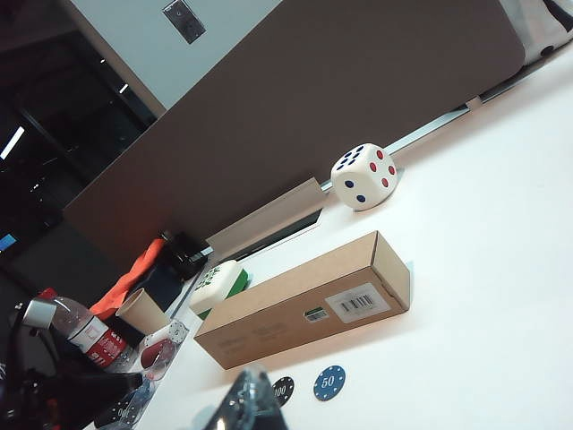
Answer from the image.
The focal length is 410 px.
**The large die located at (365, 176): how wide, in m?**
approx. 0.109 metres

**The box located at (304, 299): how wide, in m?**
approx. 0.090 metres

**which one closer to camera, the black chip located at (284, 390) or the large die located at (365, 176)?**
the black chip

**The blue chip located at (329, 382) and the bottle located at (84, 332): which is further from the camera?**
the bottle

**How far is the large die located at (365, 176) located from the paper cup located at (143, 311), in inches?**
approx. 21.5 inches

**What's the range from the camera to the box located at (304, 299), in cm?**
approx. 45.4 centimetres

